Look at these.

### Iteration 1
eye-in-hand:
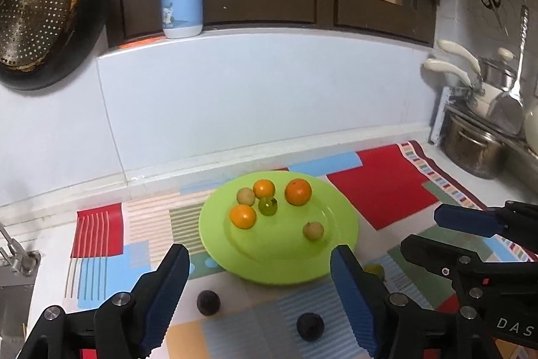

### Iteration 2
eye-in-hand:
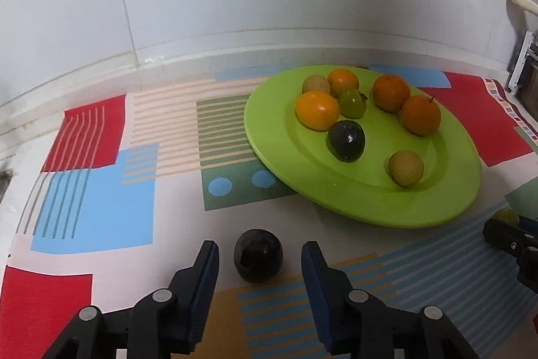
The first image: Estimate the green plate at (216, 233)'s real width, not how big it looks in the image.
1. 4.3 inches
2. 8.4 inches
2
